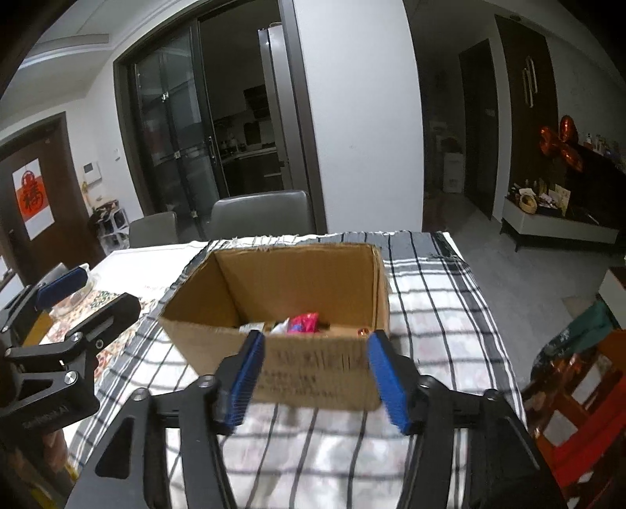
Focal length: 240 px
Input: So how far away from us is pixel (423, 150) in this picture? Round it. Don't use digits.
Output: forty-four inches
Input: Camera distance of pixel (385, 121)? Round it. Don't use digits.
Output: forty-two inches
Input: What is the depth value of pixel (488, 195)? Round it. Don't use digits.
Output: eighty-five inches
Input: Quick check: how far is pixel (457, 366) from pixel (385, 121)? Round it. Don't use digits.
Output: forty-eight inches
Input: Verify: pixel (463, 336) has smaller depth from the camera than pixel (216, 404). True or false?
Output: false
